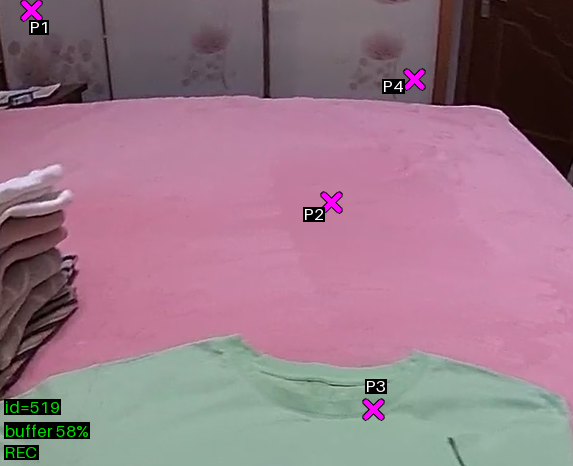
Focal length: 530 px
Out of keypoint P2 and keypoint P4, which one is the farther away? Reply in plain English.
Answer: Of keypoint P2 and keypoint P4, the more distant from the viewpoint is keypoint P4.
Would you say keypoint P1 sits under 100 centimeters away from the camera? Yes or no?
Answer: no
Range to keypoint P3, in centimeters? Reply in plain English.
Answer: The range from the camera to keypoint P3 is 44 centimeters.
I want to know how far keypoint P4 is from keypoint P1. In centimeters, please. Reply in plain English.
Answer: The 3D distance between keypoint P4 and keypoint P1 comes to 170 centimeters.
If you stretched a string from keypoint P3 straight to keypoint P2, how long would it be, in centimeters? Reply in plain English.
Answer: In the real scene, keypoint P3 and keypoint P2 are separated by 45 centimeters, point to point.
